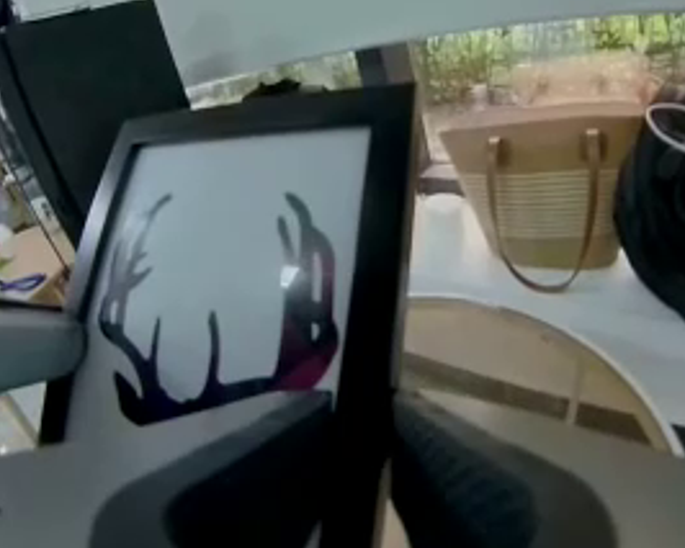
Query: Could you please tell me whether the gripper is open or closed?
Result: Nearly closed, gripping a frame
Query: Which is the more distant of the spot at x=547, y=189 and point x=449, y=418?
Result: The spot at x=547, y=189.
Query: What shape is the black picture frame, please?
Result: Rectangular
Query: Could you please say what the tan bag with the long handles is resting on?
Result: The tan bag is resting on a white surface.
Query: Give the depth of point x=235, y=204 relative to the camera. I need it in millimetres. Roughly is fine.
Result: 142 mm.
